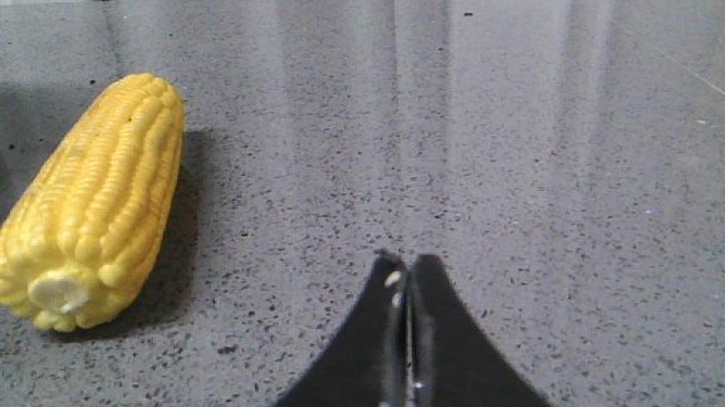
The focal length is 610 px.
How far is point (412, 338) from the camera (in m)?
0.095
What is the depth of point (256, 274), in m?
0.246
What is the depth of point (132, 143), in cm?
25.0
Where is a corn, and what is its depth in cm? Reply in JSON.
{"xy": [93, 200], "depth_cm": 21.1}
